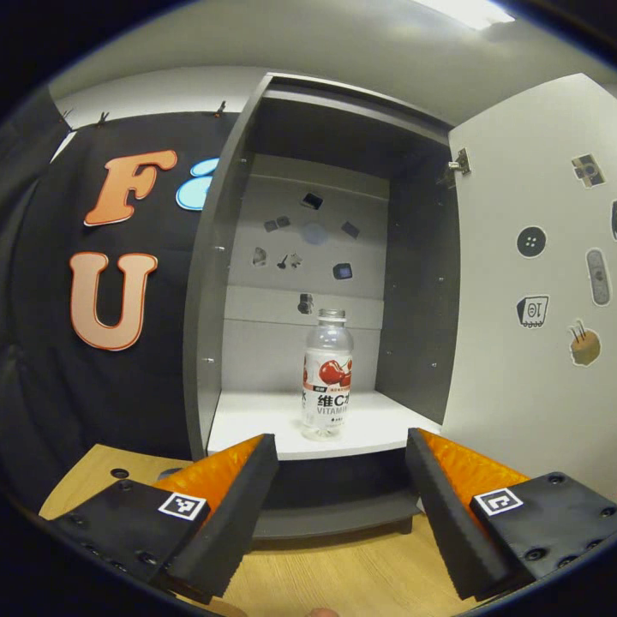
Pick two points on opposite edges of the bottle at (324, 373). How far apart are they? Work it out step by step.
Real size ≈ 6.1 cm
Endpoints: (303, 372), (350, 376)
Apparent size = √((350 − 303)² + (376 − 372)²) = 47 px
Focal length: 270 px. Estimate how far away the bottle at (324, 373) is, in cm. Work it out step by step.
Distance from the camera = focal length × real size / apparent size = 270 × 6.1 / 47 = 35.0 cm
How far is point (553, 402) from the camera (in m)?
0.209
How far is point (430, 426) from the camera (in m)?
0.389
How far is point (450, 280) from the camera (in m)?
0.421
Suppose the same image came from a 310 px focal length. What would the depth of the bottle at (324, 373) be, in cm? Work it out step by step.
Distance from the camera = focal length × real size / apparent size = 310 × 6.1 / 47 = 40.2 cm
